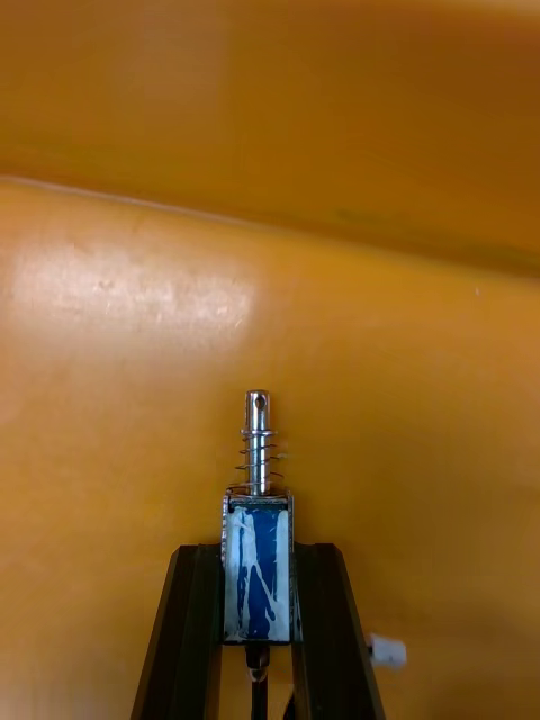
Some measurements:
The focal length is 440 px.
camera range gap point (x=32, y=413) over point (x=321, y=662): 3.9cm.
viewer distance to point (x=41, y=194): 11.4cm.
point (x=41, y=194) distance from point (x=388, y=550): 12.5cm.
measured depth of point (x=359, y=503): 10.6cm.
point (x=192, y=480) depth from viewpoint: 10.6cm.
